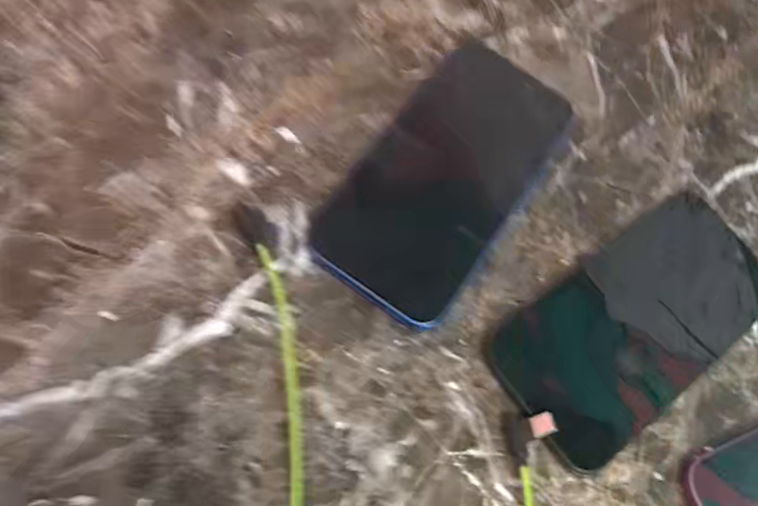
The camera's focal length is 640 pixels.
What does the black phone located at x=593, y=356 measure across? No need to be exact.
70 millimeters, roughly.

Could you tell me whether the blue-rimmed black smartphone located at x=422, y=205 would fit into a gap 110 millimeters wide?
yep

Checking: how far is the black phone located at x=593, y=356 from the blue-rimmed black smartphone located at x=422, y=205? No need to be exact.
roughly 99 millimeters

